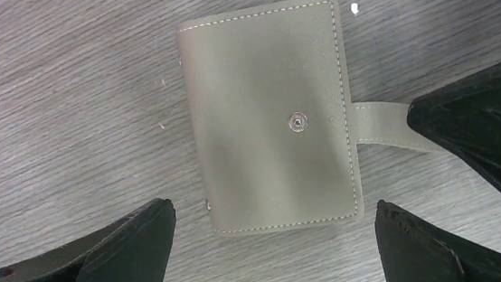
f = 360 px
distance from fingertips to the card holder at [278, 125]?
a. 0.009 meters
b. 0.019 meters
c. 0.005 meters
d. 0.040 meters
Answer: d.
